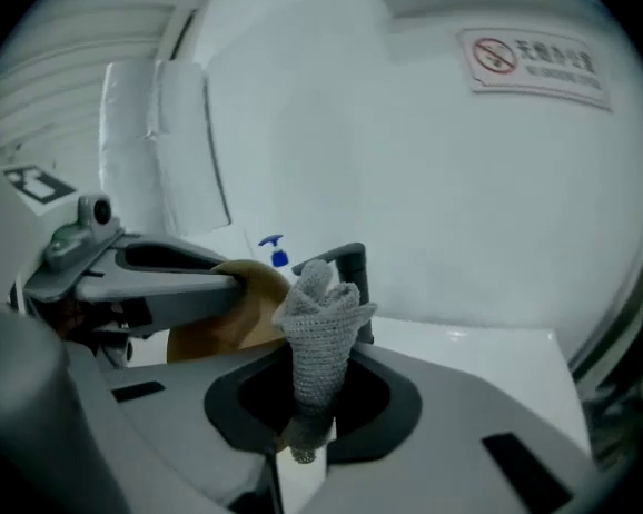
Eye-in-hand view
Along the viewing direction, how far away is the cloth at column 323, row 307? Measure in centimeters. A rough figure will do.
8 cm or so.
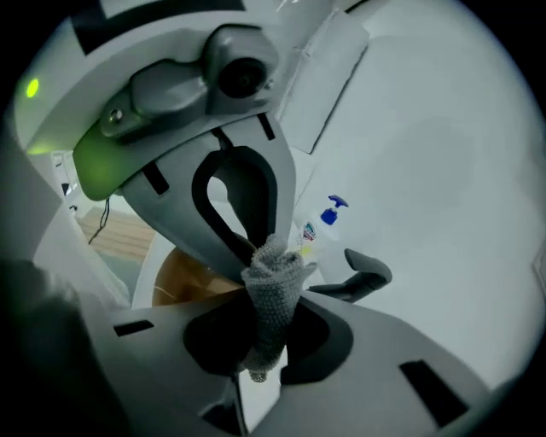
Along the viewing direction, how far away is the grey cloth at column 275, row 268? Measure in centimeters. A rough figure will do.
6 cm or so.
